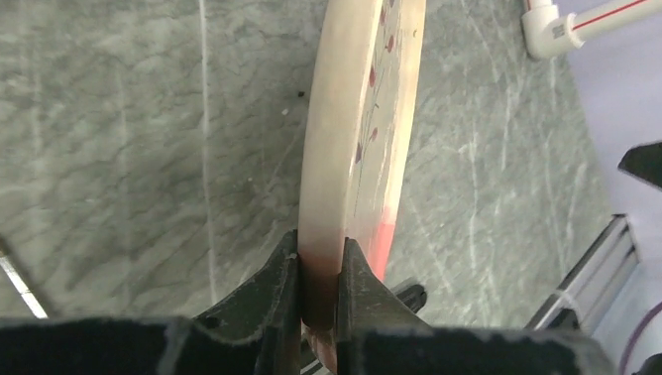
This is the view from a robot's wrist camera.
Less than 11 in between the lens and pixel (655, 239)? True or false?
False
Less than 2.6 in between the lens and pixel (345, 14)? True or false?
False
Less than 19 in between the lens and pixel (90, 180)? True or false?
True
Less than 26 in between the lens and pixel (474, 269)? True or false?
True
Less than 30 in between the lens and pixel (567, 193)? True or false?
True
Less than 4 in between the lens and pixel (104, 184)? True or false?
False
